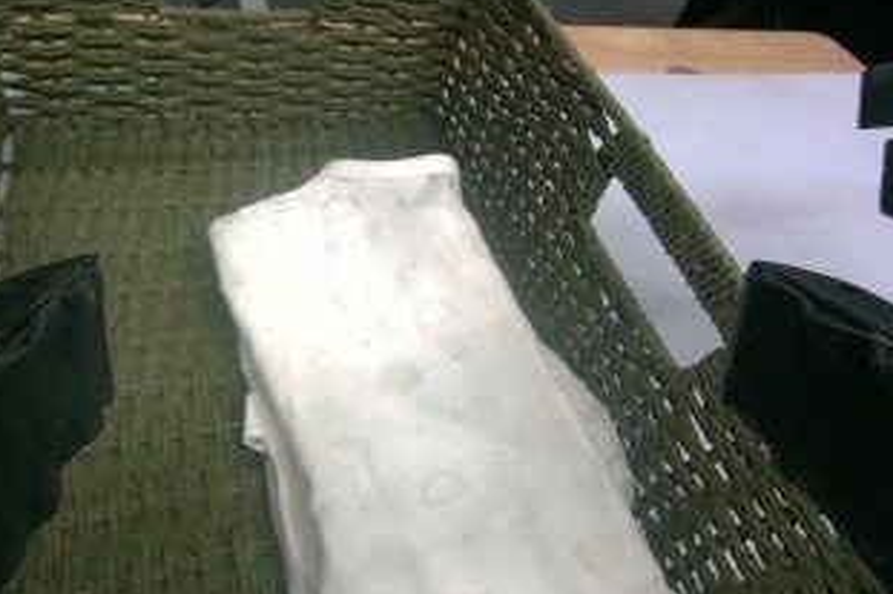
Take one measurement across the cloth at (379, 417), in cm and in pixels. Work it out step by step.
Real size ~ 13.4 cm
Edge pixels: (263, 451), (564, 365)
Size in pixels = sqrt((564 - 263)**2 + (451 - 365)**2) = 313 px
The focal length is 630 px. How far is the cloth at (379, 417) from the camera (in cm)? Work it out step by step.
Depth = focal length * real size / size in pixels = 630 * 13.4 / 313 = 27.0 cm
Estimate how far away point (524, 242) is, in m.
0.318
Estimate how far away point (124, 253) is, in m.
0.298
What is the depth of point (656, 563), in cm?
22.5
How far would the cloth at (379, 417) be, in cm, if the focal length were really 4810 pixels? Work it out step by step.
Depth = focal length * real size / size in pixels = 4810 * 13.4 / 313 = 205.9 cm
